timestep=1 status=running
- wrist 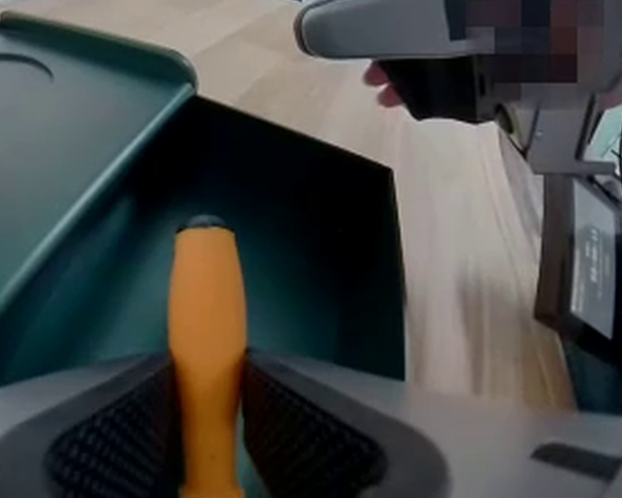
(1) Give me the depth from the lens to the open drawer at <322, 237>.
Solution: 203 mm
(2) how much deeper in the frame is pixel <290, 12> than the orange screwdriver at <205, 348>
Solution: 378 mm
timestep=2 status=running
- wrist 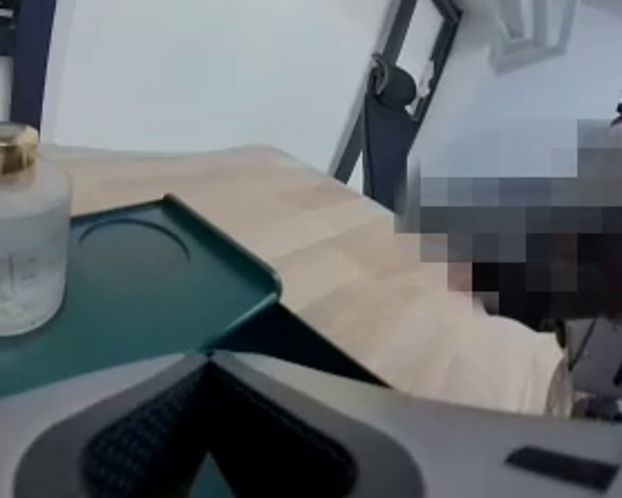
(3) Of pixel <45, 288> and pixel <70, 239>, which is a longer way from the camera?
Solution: pixel <70, 239>
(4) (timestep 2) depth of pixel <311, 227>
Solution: 533 mm
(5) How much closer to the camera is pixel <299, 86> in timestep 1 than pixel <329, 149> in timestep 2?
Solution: 1448 mm
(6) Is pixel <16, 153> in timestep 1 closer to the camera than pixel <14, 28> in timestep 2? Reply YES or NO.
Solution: YES
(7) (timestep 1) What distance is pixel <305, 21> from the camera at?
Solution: 130 mm
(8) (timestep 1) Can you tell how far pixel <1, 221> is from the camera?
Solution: 69 mm
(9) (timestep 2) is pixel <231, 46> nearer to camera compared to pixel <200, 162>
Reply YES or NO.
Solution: NO
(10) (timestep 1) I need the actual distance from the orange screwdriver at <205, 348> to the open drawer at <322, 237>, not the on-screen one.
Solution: 112 mm
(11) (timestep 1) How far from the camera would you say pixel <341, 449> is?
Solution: 78 mm
